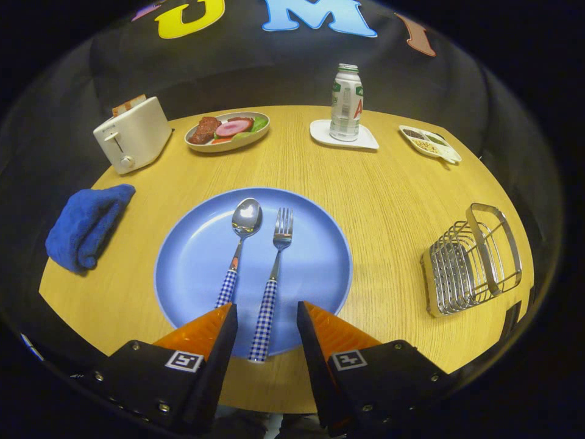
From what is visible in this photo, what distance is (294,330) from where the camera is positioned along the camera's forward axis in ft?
0.491

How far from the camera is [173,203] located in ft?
0.888

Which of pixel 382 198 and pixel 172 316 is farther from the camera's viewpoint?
pixel 382 198

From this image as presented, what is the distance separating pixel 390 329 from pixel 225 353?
6.14 inches

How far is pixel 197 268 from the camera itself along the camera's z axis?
19.2 centimetres

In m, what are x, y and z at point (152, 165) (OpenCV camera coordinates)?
(-0.323, -0.151, 0.368)

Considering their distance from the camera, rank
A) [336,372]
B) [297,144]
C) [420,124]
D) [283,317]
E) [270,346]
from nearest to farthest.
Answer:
[336,372], [270,346], [283,317], [297,144], [420,124]

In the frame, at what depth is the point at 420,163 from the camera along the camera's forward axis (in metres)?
0.349

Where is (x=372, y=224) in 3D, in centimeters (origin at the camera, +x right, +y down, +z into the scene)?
(10.2, 0.6, 24.0)

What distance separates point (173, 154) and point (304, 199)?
366mm

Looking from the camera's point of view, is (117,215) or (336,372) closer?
(336,372)

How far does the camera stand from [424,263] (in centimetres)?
19.4

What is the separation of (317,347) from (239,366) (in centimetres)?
10.9

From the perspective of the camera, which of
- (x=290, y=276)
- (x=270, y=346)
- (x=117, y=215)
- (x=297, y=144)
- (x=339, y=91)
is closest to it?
(x=270, y=346)

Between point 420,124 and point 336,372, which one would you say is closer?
point 336,372

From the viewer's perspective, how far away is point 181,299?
163 mm

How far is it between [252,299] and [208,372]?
11.8 cm

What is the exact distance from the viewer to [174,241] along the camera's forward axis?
200 millimetres

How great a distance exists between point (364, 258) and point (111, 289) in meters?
0.325

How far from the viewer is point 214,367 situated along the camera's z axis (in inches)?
2.41

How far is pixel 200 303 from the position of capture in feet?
0.539

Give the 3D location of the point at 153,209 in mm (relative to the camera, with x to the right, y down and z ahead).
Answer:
(-220, -21, 264)

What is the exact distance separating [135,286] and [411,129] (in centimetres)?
72.1
